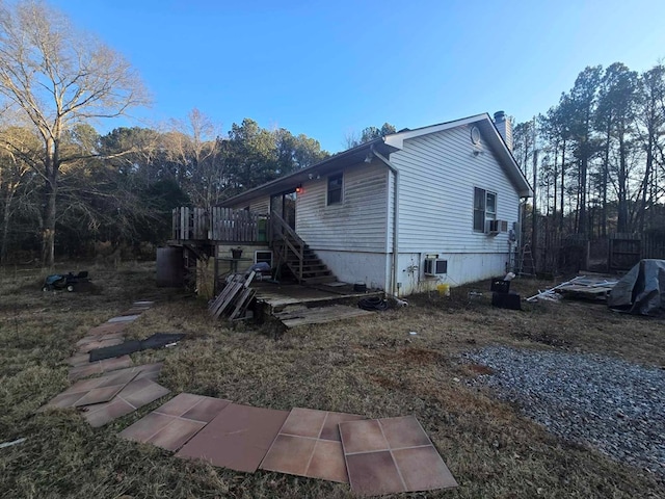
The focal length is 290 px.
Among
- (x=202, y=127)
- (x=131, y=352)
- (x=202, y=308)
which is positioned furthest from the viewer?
(x=202, y=127)

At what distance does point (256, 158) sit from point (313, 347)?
2245 cm

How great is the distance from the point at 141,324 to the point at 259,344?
267 centimetres

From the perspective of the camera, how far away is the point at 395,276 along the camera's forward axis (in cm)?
733

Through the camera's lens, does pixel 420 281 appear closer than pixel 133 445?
No

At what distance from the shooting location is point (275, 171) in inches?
947

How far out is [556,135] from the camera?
19141mm

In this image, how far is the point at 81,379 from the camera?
3.09 metres

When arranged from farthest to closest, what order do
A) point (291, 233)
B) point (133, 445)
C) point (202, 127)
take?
point (202, 127), point (291, 233), point (133, 445)

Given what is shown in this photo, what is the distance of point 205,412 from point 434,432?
1779 mm

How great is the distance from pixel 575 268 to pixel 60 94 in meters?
24.3

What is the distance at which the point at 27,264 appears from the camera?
15594 mm

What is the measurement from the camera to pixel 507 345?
4.11 m

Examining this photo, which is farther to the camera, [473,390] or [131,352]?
[131,352]

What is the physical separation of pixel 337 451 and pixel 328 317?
3437mm

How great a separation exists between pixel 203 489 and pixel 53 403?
1.92m

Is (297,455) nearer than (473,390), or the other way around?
(297,455)

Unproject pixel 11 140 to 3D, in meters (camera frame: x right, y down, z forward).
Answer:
(-14.10, -4.78, 12.91)

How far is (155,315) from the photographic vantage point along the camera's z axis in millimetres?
6066

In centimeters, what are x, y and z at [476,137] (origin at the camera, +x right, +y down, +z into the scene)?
(462, -358, 941)

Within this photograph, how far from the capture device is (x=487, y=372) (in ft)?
10.4

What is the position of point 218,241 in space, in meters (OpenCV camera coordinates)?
(-3.24, -0.22, 8.35)

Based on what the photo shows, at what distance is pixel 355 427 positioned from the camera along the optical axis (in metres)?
2.13
